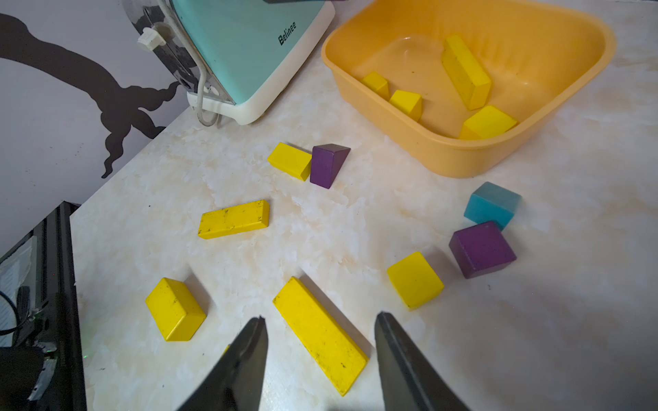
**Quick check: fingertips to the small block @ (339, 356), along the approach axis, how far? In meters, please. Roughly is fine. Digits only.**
0.05

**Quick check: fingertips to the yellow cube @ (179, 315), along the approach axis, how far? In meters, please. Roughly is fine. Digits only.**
0.09

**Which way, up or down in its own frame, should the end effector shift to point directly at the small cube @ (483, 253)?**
down

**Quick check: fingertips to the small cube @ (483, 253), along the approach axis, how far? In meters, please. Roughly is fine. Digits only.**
0.07

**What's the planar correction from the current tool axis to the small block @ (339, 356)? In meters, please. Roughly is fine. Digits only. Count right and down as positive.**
[+0.01, +0.09]

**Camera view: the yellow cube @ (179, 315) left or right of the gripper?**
left

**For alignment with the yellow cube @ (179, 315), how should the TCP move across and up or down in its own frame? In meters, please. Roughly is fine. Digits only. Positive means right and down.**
[-0.14, +0.11]

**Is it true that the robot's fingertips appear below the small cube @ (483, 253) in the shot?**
yes

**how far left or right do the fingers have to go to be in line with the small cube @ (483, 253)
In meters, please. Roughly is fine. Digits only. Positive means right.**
+0.12

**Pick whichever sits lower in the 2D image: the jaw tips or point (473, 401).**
point (473, 401)

